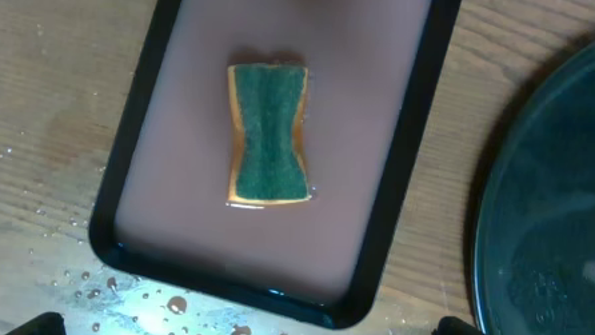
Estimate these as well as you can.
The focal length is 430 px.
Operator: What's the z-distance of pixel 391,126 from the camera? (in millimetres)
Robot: 328
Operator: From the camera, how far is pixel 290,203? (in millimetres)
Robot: 312
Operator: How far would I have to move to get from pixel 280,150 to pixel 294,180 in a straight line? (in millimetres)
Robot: 22
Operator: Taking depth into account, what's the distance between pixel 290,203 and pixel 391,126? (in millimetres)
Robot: 94
